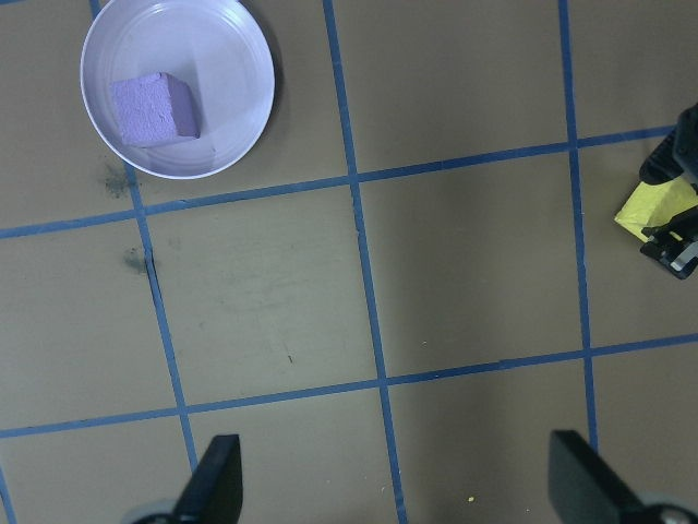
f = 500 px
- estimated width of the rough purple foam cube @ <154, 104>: 0.073 m
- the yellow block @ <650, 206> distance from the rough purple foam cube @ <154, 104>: 0.524 m
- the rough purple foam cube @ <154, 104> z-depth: 0.478 m
